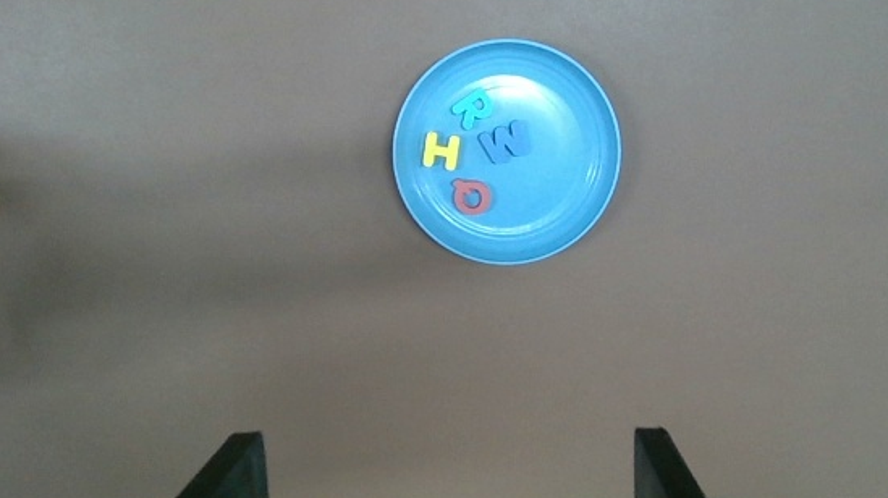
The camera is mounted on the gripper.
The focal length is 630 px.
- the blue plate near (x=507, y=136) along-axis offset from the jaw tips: 40.0 centimeters
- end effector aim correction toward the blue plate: 2.6 centimeters to the right and 8.0 centimeters up
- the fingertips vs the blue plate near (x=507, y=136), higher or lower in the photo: lower
